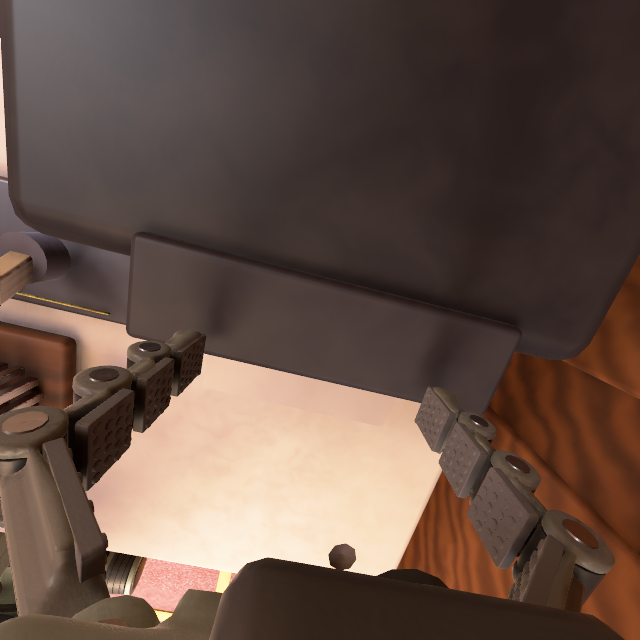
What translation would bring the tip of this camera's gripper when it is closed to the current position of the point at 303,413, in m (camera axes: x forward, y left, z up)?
(0.198, 0.018, -0.084)

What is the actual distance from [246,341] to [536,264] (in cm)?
16.7

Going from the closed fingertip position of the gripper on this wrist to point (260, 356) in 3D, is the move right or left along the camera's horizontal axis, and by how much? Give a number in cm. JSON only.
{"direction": "left", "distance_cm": 3.2}

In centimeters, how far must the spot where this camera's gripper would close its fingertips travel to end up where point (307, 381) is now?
12.2

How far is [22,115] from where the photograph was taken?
0.446 ft

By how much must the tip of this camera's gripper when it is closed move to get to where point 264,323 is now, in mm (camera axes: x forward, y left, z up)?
(9, 28, 29)

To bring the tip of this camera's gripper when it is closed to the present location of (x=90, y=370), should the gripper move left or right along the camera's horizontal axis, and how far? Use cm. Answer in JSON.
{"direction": "left", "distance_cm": 7.1}

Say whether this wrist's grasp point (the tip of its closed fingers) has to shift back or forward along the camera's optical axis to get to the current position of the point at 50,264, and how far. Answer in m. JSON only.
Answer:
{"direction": "forward", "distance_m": 0.099}

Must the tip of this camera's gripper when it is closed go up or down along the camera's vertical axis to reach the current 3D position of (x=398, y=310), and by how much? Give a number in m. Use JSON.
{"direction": "up", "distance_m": 0.036}

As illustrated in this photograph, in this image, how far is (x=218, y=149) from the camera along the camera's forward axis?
0.460 feet

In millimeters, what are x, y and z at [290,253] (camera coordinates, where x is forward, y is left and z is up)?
(154, 16, 36)

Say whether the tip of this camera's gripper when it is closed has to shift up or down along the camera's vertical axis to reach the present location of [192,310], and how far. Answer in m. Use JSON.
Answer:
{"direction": "up", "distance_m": 0.036}

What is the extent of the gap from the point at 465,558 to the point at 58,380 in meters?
0.537

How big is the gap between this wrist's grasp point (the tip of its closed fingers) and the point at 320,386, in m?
0.124

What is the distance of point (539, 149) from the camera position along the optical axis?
0.140m

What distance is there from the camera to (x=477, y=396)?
16.8 centimetres

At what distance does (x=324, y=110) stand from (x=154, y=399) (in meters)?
0.148

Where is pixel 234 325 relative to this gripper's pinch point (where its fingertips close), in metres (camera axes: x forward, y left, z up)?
(0.009, 0.045, 0.028)

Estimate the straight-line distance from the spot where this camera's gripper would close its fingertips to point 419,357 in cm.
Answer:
6.2

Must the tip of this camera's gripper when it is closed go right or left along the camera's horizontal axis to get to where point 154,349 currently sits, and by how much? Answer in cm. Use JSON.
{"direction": "left", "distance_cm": 6.2}
